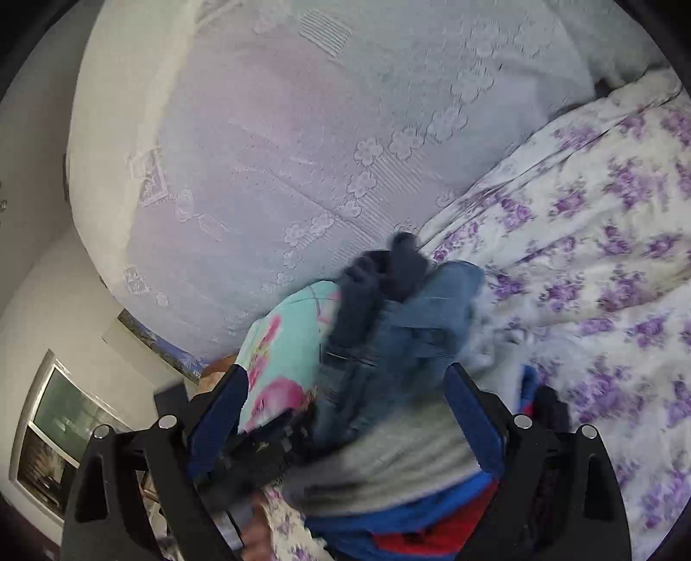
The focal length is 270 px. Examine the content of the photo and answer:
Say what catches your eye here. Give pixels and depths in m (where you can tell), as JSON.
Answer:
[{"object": "dark navy garment", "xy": [388, 268]}, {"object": "purple-flowered sheet", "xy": [582, 258]}, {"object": "pale embossed cover", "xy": [302, 172], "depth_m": 0.394}]

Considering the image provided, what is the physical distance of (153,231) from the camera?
1.835 ft

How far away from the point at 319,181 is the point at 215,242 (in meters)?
0.305

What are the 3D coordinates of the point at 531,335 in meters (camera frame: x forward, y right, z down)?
(0.266, 0.225, 0.050)

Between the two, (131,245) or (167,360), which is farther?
(167,360)

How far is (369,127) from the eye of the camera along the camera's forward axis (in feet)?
0.997

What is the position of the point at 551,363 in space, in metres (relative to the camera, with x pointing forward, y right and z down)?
(0.236, 0.238, 0.081)

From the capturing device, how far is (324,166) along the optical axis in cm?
37.7

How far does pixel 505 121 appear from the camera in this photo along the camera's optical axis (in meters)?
0.229

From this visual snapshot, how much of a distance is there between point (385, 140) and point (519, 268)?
0.241m

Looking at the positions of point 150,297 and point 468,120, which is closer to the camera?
point 468,120

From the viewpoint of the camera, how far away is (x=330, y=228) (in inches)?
18.52

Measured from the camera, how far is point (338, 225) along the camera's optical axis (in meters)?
0.461

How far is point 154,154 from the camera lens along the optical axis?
15.91 inches

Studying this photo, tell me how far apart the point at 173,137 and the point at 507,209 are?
588 mm

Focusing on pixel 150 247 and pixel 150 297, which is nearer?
pixel 150 247

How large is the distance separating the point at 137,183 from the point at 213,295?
1.283ft

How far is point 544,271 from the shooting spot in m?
0.262
